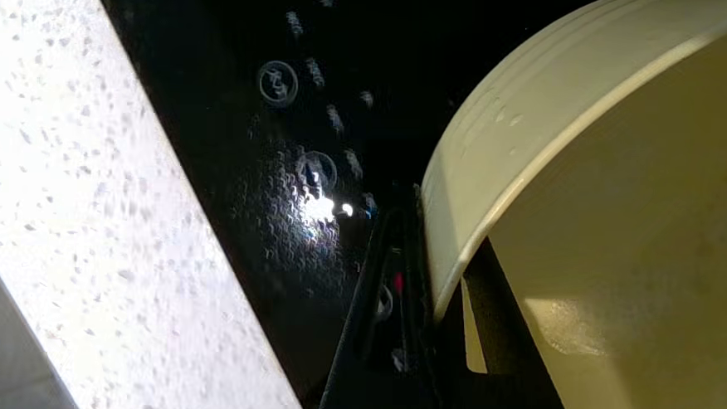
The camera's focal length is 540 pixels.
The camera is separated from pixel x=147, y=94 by 17.5 cm.
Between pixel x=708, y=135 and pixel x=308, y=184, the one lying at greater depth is pixel x=308, y=184.
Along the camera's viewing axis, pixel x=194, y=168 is 17.9 cm out.
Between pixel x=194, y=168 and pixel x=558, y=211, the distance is 11.5 cm.
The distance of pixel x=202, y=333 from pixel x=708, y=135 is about 17.4 cm.
